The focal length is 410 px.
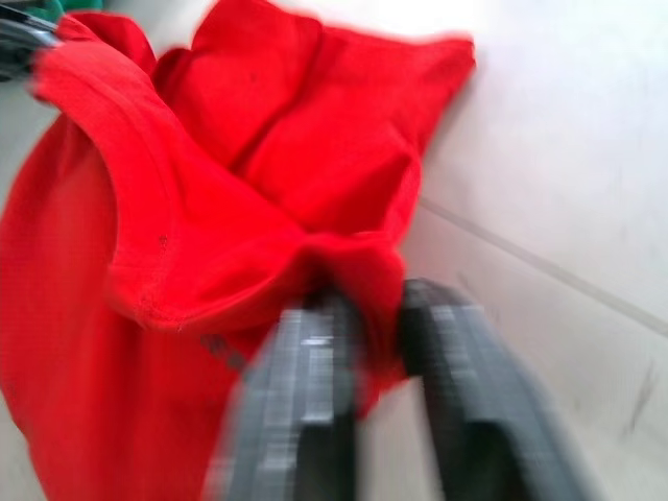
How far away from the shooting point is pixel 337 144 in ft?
0.526

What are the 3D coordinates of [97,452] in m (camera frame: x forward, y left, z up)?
(0.135, 0.079, -0.068)

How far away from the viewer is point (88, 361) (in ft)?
0.471

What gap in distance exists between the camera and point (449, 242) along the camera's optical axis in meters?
0.136

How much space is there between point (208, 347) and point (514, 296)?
0.320 feet

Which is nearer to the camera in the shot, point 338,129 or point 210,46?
point 338,129

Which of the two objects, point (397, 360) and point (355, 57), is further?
point (355, 57)

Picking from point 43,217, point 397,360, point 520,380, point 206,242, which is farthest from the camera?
point 43,217

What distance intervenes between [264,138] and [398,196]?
0.071 metres

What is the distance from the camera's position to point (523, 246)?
0.127 metres

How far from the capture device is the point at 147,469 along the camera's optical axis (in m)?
0.133

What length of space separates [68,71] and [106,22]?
0.061m

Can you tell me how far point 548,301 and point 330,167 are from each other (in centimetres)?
8.8

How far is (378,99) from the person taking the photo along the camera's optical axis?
0.528 feet

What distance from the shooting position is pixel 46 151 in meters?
0.205

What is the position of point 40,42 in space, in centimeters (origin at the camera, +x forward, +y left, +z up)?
(20.7, 15.1, 10.7)

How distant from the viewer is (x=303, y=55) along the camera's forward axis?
0.596ft

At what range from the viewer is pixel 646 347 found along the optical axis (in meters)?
0.107

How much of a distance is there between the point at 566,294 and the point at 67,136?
0.227 meters

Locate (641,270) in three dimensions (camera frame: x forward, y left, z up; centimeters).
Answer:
(11.3, -8.7, -0.6)

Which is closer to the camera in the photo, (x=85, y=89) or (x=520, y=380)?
(x=520, y=380)

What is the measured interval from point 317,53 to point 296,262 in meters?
0.136

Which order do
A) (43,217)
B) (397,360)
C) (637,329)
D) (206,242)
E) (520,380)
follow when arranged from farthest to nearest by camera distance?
(43,217) → (206,242) → (637,329) → (397,360) → (520,380)
